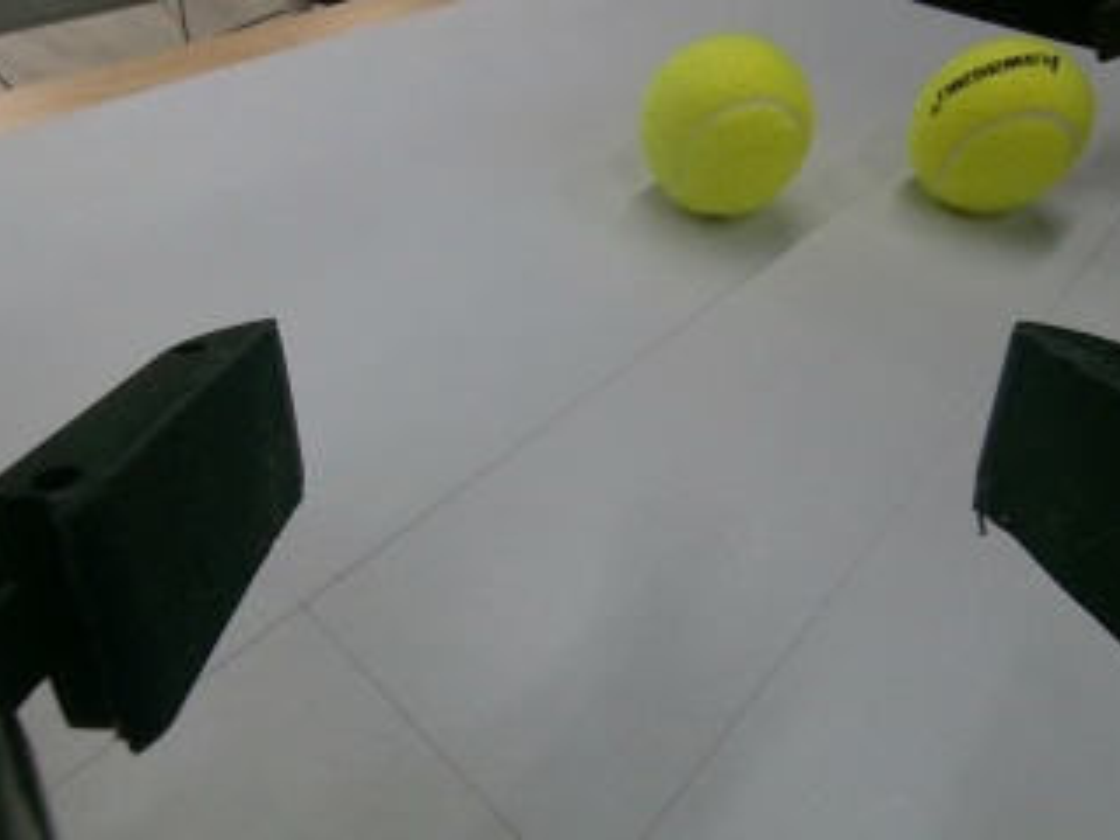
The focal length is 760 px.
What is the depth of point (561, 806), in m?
0.15
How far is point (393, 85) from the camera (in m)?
0.39
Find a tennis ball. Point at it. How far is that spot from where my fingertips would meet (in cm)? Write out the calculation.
Where the fingertips would meet: at (624, 387), depth ~ 10.8 cm
Tennis ball: at (729, 99), depth ~ 26.6 cm
Ahead = object depth - fingertip depth = 26.6 - 10.8 = 15.8 cm
Right of the fingertips ~ 4.4 cm
Down from the fingertips ~ -10.8 cm
Distance = sqrt(ahead**2 + right**2 + down**2) = sqrt(15.8**2 + 4.4**2 + (-10.8)**2) = 19.6 cm
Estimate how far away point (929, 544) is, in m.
0.20
